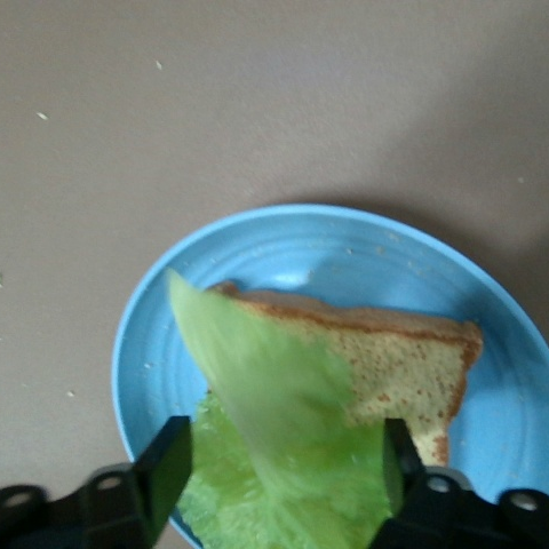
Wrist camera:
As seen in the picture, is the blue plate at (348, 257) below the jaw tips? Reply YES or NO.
NO.
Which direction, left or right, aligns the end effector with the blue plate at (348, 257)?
right
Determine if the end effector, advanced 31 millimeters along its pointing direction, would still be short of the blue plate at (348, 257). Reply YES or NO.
NO.
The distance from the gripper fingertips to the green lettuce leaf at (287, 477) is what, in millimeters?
Estimated at 14 millimeters.
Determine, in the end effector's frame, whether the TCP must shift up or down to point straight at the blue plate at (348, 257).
It's up.
